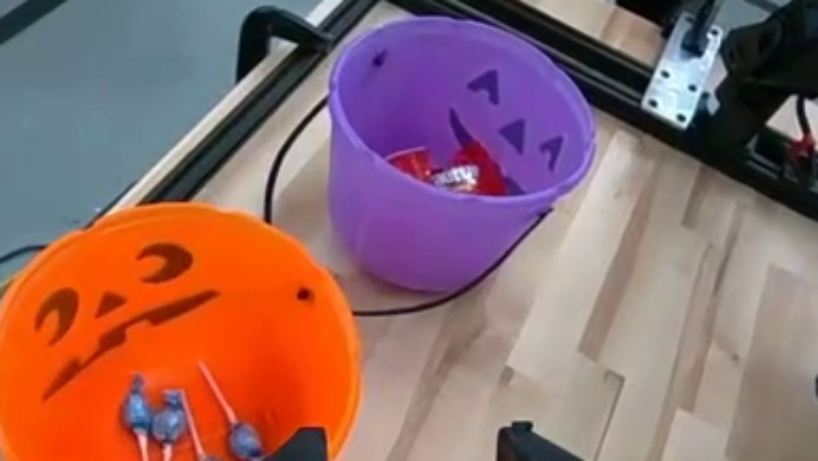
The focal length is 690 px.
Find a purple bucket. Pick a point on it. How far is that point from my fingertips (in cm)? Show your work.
Where the fingertips would meet: pixel (416, 456), depth ≈ 11.0 cm
Purple bucket: pixel (442, 83), depth ≈ 52.8 cm
Ahead = object depth − fingertip depth = 52.8 − 11.0 = 41.8 cm
Right of the fingertips ≈ 6.0 cm
Down from the fingertips ≈ -21.3 cm
Total distance = √(ahead² + right² + down²) = √(41.8² + 6.0² + (-21.3)²) = 47.3 cm
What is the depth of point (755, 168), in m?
0.654
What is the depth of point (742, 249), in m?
0.622
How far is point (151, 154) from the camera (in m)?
1.627
